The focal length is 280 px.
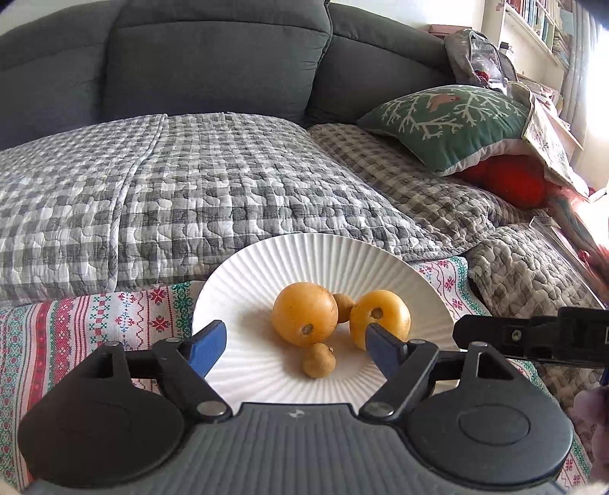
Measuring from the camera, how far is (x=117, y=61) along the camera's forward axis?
1.559ft

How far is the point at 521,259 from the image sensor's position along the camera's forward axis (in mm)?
281

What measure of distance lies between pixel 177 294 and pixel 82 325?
9.5 cm

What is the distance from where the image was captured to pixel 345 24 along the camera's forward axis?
1.957 feet

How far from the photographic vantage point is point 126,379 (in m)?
0.07

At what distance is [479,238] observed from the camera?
12.73 inches

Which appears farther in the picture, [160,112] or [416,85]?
[416,85]

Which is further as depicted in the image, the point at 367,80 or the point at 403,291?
the point at 367,80

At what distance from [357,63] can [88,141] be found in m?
0.70

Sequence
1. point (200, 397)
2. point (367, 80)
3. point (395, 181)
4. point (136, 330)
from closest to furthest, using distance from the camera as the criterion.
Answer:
1. point (200, 397)
2. point (136, 330)
3. point (395, 181)
4. point (367, 80)

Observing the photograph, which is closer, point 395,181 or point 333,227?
point 333,227

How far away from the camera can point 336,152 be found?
1.910 feet

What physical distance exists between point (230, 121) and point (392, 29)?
60.1 cm

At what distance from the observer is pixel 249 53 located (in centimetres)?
54.4

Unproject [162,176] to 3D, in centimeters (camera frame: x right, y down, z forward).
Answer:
(-15.7, -9.9, 29.9)

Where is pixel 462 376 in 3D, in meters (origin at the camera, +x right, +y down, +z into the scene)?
(0.049, 0.034, 0.068)

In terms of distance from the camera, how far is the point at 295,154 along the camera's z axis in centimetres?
44.5

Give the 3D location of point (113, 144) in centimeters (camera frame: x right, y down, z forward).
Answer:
(-31.9, -20.3, 39.1)

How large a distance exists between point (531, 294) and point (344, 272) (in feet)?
0.80

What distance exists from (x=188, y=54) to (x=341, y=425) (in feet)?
2.44

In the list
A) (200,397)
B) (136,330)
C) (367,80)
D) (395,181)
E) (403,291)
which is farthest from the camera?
(367,80)

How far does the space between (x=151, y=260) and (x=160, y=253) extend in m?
0.01

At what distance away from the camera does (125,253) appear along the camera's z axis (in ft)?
0.76
